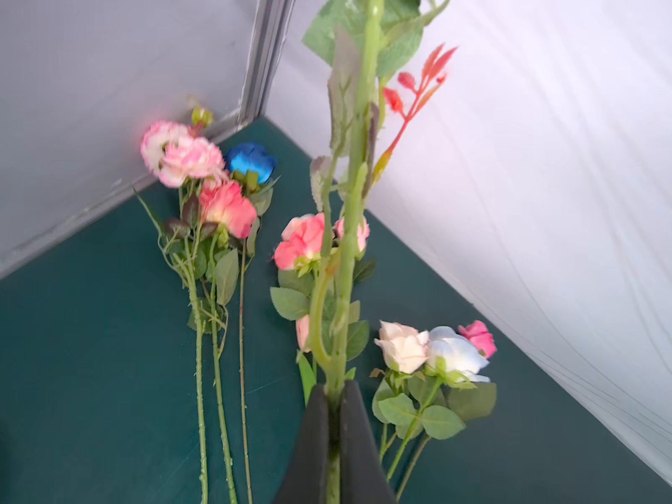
How far is the deep blue rose seen at (251, 161) from where the picture was taken? Report lengths in centimeters. Answer in a sentence.
In camera coordinates, the deep blue rose seen at (251, 161) has a depth of 37.2 centimeters.
Work out how far the deep blue rose seen at (251, 161) is from pixel (211, 415). Report lengths in centimeters. Answer in a sentence.
Between the deep blue rose seen at (251, 161) and pixel (211, 415), the distance is 28.1 centimeters.
Is pixel (147, 28) more than 10 centimeters from where the picture was taken? Yes or no?
yes
Checking: how far is pixel (258, 318) from my camera right now? Report lengths in centimeters. Answer in a sentence.
The camera sees pixel (258, 318) at a depth of 33.8 centimeters.
Estimate depth: pixel (590, 48). Report lengths in centimeters. Answer in a sentence.
From where the picture was taken, pixel (590, 48) is about 26.7 centimeters away.
Need depth of pixel (99, 361) from the camera. Report lengths in centimeters. Answer in a sentence.
The depth of pixel (99, 361) is 26.1 centimeters.
How far does the camera sit from pixel (19, 215)? Report lengths in centimeters. Answer in a sentence.
From where the picture was taken, pixel (19, 215) is about 26.9 centimeters away.
So how far is pixel (258, 318) from pixel (19, 215)? Report lengths in centimeters. Answer in a sentence.
The real-world distance between pixel (258, 318) and pixel (19, 215) is approximately 25.6 centimeters.
